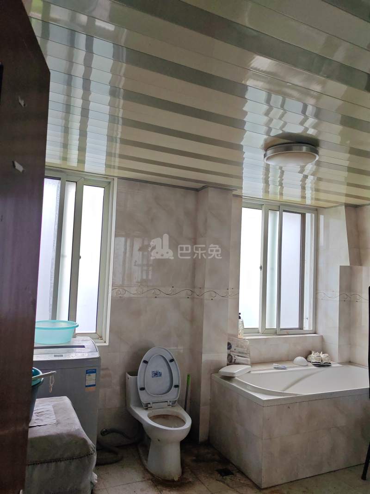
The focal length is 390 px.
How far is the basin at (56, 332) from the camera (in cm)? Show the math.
Endpoints: (35, 326), (77, 326)
Actual size ≈ 29.4 cm
Apparent size = 77 - 35 = 42 px
Depth = focal length × actual size / apparent size = 390 × 29.4 / 42 = 273.0 cm
